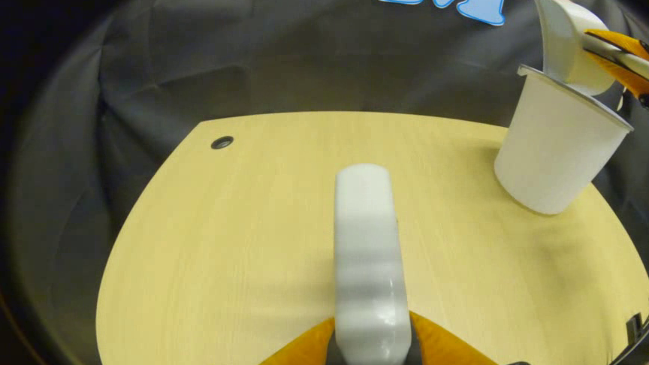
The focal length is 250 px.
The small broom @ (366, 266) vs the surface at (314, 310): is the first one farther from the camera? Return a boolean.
false
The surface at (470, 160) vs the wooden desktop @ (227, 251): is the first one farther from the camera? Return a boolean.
true
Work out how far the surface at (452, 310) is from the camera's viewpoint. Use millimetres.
213
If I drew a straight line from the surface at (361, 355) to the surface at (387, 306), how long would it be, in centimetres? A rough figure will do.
3
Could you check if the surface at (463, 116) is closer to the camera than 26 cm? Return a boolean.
false
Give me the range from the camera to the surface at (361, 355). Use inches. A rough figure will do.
3
